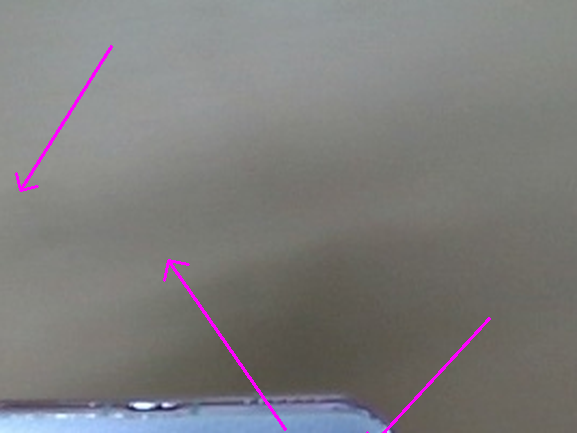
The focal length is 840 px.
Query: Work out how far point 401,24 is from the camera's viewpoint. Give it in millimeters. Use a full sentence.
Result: The distance from the camera to point 401,24 comes out to 345 mm.
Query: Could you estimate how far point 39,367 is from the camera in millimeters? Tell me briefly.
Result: The distance between the lens and point 39,367 is 362 mm.
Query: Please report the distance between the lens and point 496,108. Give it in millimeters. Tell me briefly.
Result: The depth of point 496,108 is 352 mm.
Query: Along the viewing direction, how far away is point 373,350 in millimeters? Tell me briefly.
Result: The picture puts point 373,350 at a depth of 367 mm.
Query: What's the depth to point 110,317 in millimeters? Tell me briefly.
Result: The picture puts point 110,317 at a depth of 360 mm.
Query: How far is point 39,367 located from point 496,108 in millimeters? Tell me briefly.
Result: distance from point 39,367 to point 496,108 is roughly 223 mm
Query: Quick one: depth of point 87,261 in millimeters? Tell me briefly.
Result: Measured from the camera, point 87,261 is 356 mm away.
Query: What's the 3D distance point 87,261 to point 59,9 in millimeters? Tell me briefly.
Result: As the crow flies, point 87,261 to point 59,9 is 102 mm.
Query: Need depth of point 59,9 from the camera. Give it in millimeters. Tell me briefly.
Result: The camera sees point 59,9 at a depth of 339 mm.
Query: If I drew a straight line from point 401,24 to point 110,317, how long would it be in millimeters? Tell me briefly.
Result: distance from point 401,24 to point 110,317 is roughly 170 mm
